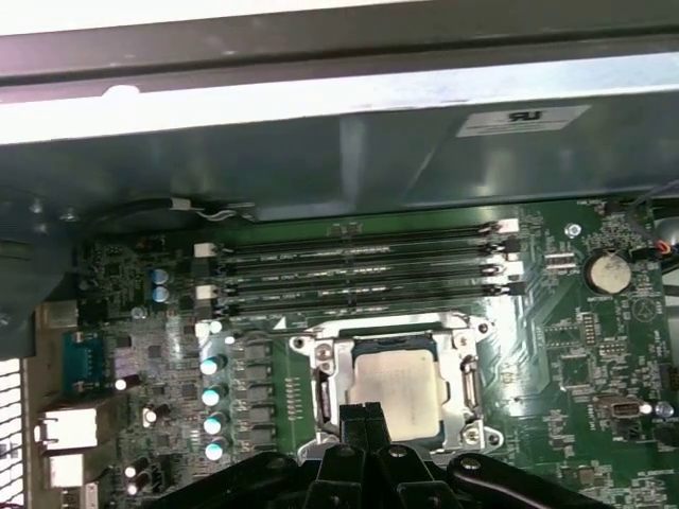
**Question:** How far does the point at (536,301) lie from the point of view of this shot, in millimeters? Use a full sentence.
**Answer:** The camera sees the point at (536,301) at a depth of 216 mm.

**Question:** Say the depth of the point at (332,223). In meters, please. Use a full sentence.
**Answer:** The point at (332,223) appears at a camera distance of 0.22 m.

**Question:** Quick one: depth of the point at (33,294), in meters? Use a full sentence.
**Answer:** The distance from the camera to the point at (33,294) is 0.16 m.

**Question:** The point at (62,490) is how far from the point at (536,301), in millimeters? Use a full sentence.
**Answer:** Between the point at (536,301) and the point at (62,490), the distance is 247 mm.

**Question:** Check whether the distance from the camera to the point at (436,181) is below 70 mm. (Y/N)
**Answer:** N

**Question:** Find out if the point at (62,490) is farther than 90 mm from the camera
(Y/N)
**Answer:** Y

